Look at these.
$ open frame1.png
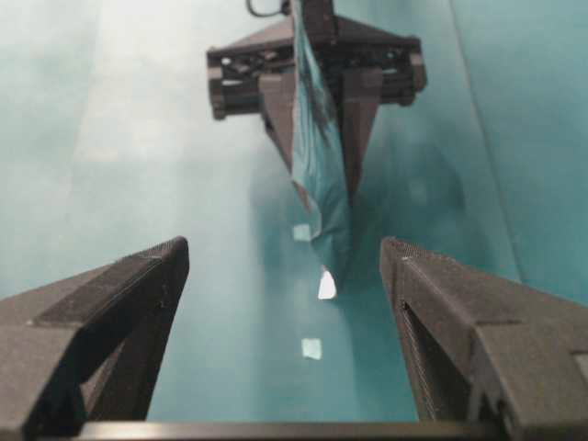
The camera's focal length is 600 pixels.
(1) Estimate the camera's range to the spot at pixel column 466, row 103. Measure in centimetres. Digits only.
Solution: 48.2
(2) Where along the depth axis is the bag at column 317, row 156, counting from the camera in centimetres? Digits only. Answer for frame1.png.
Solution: 28.7
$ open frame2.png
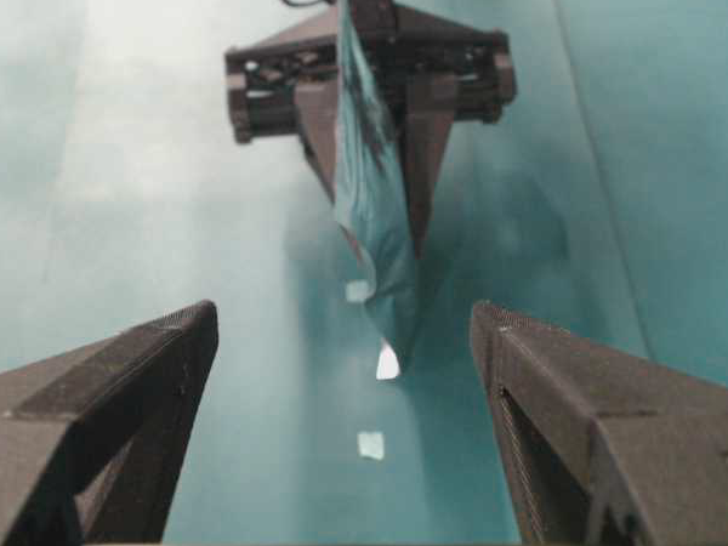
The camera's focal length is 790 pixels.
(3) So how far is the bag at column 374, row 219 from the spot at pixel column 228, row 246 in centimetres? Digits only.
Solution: 17.5
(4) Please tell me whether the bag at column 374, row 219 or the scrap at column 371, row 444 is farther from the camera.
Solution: scrap
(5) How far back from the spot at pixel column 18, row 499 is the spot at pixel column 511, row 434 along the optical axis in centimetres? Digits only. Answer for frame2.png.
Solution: 4.8
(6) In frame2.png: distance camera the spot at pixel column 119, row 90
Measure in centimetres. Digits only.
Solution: 50.1
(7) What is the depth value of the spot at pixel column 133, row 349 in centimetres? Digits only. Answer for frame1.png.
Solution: 12.7
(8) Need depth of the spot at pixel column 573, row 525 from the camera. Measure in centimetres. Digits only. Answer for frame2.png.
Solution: 11.5
